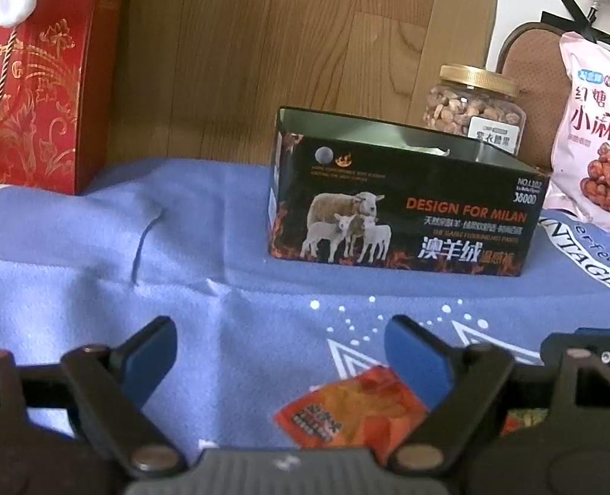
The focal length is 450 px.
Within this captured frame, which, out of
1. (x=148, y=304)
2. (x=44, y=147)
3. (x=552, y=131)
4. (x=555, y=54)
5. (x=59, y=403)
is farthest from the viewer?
(x=552, y=131)

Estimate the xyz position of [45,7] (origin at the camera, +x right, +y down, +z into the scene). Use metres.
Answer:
(-0.190, -0.174, 0.253)

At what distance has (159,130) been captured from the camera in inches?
17.10

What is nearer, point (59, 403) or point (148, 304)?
point (59, 403)

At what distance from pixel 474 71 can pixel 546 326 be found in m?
0.26

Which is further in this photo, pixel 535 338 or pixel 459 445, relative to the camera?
pixel 535 338

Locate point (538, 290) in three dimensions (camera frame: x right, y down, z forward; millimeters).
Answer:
(180, 35, 312)

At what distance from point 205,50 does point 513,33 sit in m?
0.36

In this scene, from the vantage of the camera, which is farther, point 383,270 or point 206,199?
point 206,199

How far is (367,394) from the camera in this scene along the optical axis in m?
0.18

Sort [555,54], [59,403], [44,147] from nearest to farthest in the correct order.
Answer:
[59,403], [44,147], [555,54]

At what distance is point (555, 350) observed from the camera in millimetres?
189

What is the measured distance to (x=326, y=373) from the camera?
202mm

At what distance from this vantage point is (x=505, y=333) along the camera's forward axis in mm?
251

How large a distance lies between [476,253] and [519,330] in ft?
0.24

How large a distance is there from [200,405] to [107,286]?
0.09 meters

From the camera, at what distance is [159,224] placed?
29.2cm

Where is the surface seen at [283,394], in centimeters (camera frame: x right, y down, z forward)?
(-0.9, 6.4, 18.6)

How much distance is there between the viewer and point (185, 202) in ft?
1.11

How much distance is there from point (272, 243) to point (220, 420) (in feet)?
0.48

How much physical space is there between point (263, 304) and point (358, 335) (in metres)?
0.05

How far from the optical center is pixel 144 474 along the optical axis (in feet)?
0.18

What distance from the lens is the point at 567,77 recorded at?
474 millimetres
